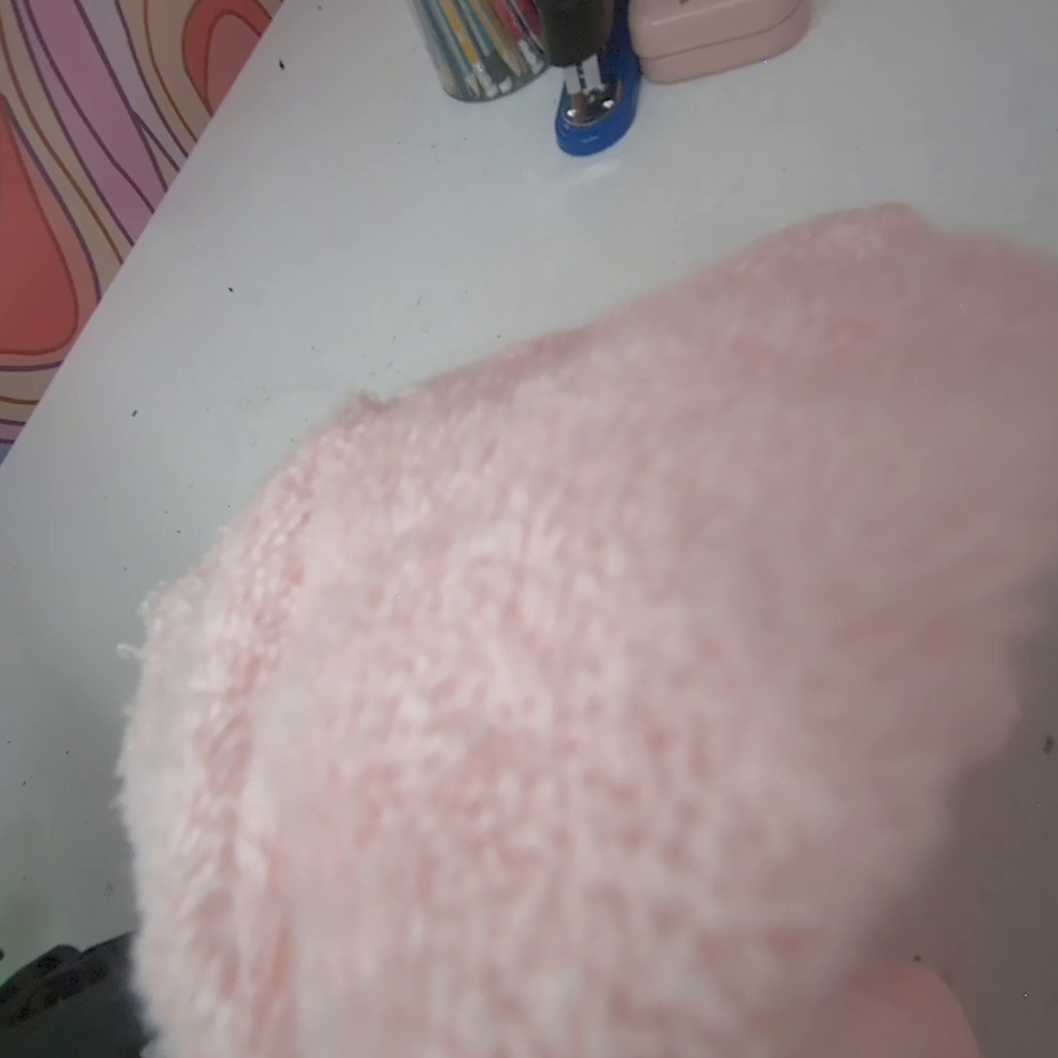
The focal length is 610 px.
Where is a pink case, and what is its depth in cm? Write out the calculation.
Pixel: (715, 42)
Endpoints: (633, 41), (798, 41)
Size in pixels = 798 − 633 = 165 px
Actual size ≈ 6.7 cm
Distance = focal length × actual size / size in pixels = 610 × 6.7 / 165 = 24.8 cm
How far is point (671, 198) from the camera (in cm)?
25.8
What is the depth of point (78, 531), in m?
0.368
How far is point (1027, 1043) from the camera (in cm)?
14.2
